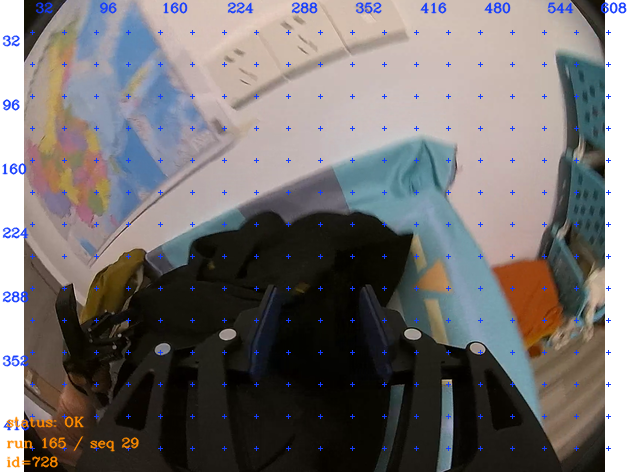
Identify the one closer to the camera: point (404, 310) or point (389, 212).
Point (404, 310).
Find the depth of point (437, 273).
0.193 m.
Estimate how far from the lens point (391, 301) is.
0.200 m.
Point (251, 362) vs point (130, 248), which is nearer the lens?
Point (251, 362).
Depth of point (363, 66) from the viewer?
0.255 m.
